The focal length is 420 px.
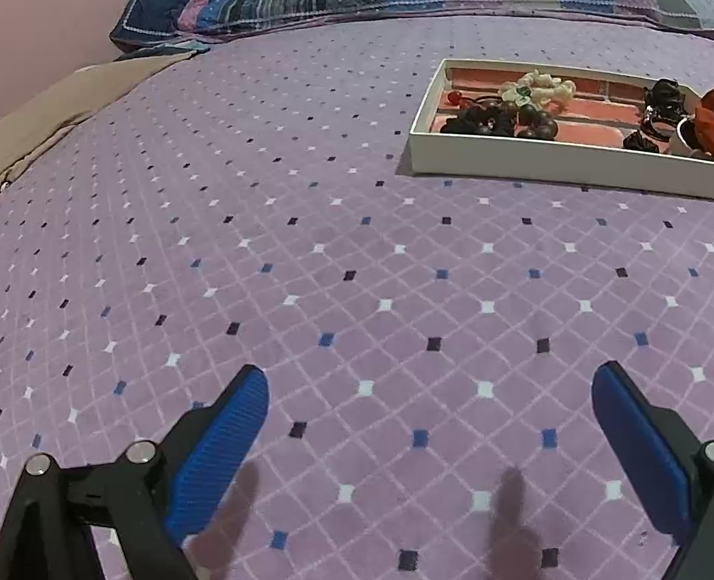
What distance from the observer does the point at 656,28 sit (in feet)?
2.498

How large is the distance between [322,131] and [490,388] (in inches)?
12.78

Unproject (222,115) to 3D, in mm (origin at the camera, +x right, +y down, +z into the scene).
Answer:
(-187, -223, 501)

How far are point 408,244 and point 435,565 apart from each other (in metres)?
0.179

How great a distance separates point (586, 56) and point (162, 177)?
0.653 metres

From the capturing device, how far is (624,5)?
0.763 metres

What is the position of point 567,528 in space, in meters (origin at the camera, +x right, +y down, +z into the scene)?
(0.072, 0.091, 0.121)

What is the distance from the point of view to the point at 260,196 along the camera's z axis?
0.318m

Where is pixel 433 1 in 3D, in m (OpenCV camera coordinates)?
(0.173, -0.744, 0.881)

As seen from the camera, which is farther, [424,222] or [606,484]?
[424,222]

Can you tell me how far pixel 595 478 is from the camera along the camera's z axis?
0.131m

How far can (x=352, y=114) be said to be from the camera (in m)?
0.428

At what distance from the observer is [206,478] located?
0.270 ft

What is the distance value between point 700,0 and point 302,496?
5.229 feet

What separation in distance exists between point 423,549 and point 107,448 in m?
0.154

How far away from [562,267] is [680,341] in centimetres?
8.0

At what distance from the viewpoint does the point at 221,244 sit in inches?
10.85

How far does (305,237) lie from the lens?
269 mm

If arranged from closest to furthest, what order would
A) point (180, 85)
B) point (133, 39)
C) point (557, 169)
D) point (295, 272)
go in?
1. point (295, 272)
2. point (557, 169)
3. point (180, 85)
4. point (133, 39)

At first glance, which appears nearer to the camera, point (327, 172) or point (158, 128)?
point (327, 172)

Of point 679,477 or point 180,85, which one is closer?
point 679,477

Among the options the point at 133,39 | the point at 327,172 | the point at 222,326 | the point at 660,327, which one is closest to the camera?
the point at 660,327

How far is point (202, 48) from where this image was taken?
98.5cm
